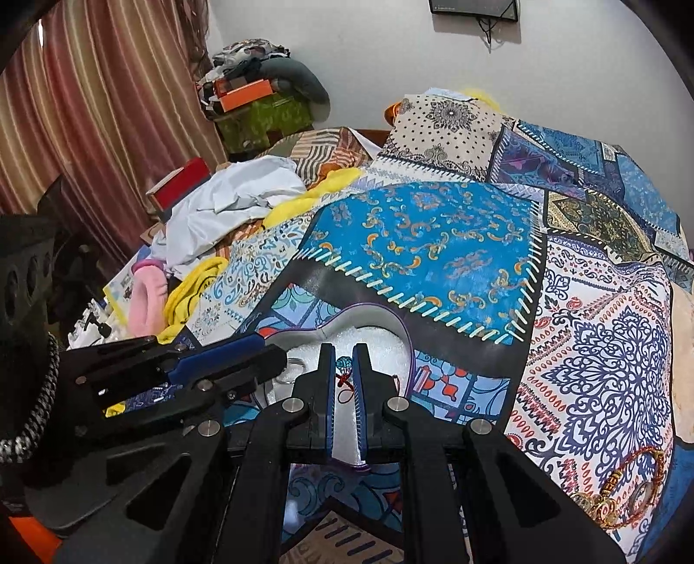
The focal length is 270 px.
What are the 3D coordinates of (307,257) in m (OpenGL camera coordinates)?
(-0.028, 0.027, -0.240)

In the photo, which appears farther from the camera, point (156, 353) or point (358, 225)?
point (358, 225)

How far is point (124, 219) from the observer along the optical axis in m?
1.166

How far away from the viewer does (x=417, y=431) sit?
0.215 feet

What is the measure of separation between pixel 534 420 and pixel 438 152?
46.9 centimetres

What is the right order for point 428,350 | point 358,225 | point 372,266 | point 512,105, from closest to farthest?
point 428,350, point 372,266, point 358,225, point 512,105

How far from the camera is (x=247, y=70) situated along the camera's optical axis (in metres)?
1.022

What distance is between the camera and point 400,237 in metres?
0.241

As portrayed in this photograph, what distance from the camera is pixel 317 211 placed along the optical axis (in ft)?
0.904

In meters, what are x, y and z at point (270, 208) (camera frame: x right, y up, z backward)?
(-0.175, 0.205, -0.655)

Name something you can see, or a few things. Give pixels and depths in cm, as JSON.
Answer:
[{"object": "red-corded pendant", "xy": [344, 367], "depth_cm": 15.5}, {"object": "heart-shaped foam-lined box", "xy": [390, 321], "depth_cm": 16.4}]

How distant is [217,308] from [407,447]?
0.888ft

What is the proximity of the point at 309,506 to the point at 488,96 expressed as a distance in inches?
58.47

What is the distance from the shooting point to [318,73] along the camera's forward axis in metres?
1.220

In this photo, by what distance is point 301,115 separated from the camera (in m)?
1.395

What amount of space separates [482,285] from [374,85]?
1.463 m

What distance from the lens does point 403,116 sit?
0.477 meters

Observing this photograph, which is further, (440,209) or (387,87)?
(387,87)
